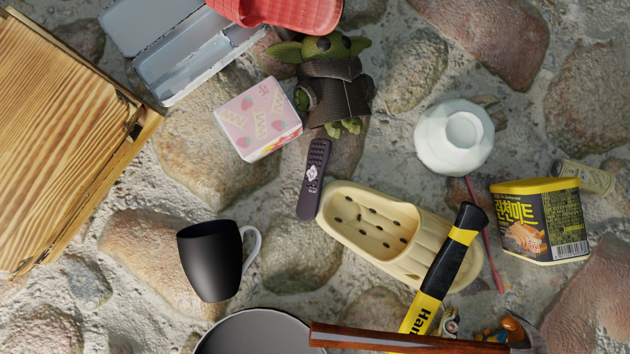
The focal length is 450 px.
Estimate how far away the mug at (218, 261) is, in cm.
64.0
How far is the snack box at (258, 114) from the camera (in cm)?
63.4
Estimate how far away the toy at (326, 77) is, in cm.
63.4
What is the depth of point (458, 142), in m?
0.62
